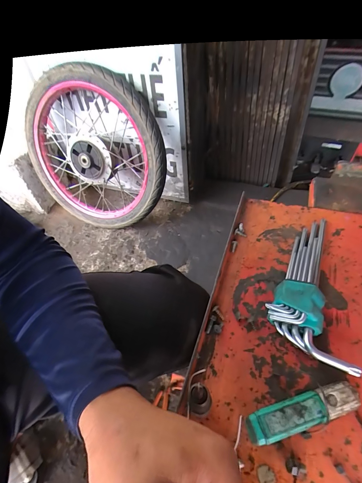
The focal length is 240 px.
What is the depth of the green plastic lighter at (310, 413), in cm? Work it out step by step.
Edge pixels: (248, 434), (357, 392)
Actual size ≈ 10.6 cm
Size in the image = sqrt((357 - 248)^2 + (434 - 392)^2) = 117 px
Depth = focal length * actual size / size in the image = 240 * 10.6 / 117 = 21.7 cm
